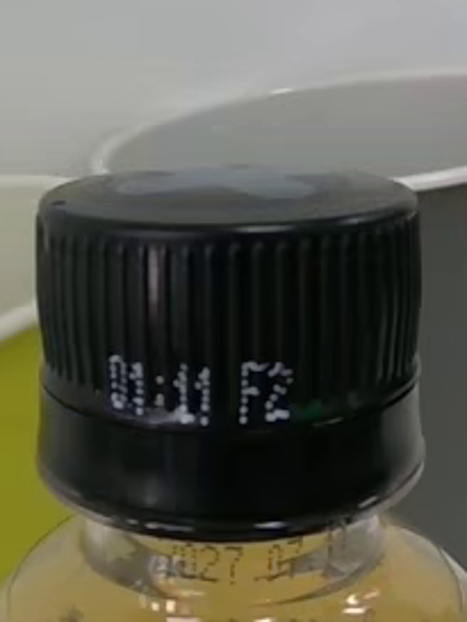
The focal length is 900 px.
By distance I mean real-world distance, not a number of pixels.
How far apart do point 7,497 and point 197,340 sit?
170mm

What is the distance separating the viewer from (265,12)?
456 mm

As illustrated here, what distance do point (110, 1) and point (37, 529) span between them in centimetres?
26.3

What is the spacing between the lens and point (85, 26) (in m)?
0.413

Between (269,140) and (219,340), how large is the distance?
0.394 metres

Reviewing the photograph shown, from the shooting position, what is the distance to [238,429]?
0.253 feet

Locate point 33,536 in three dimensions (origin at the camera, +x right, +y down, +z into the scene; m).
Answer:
(-0.055, 0.062, 0.240)

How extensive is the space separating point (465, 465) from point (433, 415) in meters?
0.031

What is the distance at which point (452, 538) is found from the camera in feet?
1.149

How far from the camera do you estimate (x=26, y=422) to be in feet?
0.746

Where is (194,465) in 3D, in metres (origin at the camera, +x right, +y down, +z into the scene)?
(-0.003, 0.014, 0.078)

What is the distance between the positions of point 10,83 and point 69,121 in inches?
1.22

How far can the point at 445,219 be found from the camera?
28.5cm

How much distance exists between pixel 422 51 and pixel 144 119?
0.171 m

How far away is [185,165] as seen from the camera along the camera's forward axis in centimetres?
42.9

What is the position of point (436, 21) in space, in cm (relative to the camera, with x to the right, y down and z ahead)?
(11.1, -15.6, 50.9)

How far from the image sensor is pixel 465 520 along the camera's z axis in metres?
0.348

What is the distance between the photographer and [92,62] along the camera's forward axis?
417mm
